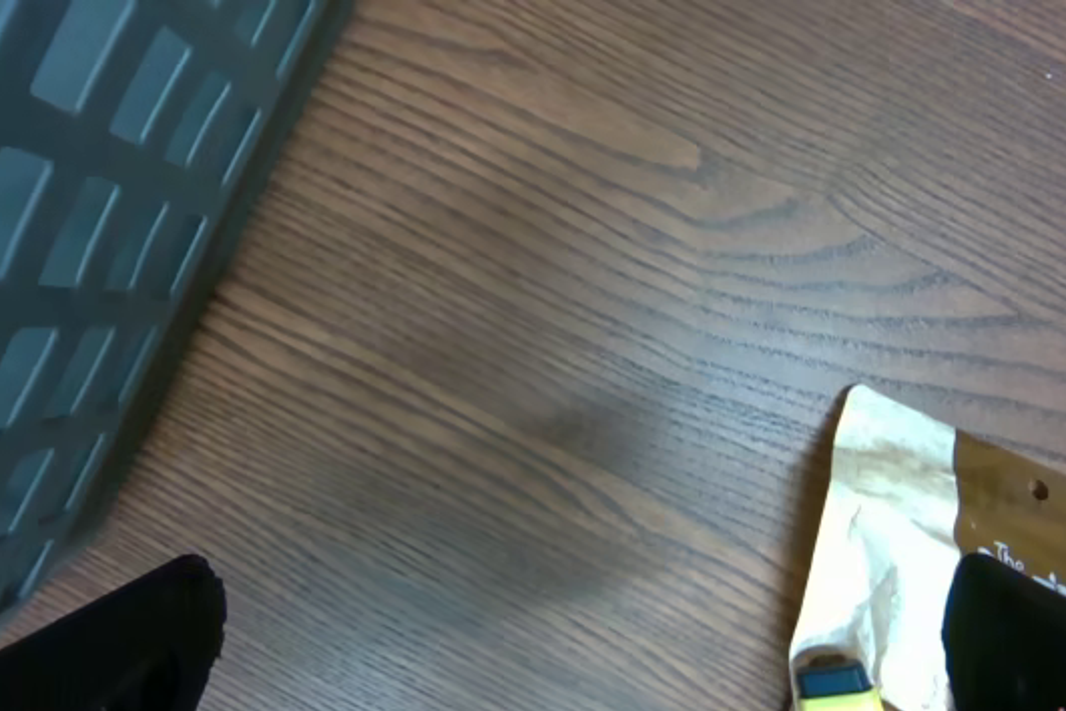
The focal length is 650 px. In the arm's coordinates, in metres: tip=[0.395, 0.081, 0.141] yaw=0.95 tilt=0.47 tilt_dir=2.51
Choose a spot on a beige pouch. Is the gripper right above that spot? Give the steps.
Beige pouch: at (936, 499)
Spot straight below the gripper: (565, 460)
Error right in the image ≈ 0.130 m
Error up in the image ≈ -0.010 m
Image right, in the arm's axes = (cos(yaw), sin(yaw)) = (cos(0.95), sin(0.95)) = (0.582, 0.813)
Image up, in the arm's axes = (-sin(yaw), cos(yaw)) = (-0.813, 0.582)
Move = error right × image right + error up × image up = 0.130 × (0.582, 0.813) + (-0.010) × (-0.813, 0.582) = (0.084, 0.100) m
Goal = tip + move = (0.395, 0.081) + (0.084, 0.100) = (0.479, 0.181) m
Length of the move = √(0.084² + 0.100²) = 0.131 m
Lined up (within 0.02 m)? 0.131 ≥ 0.02, so no
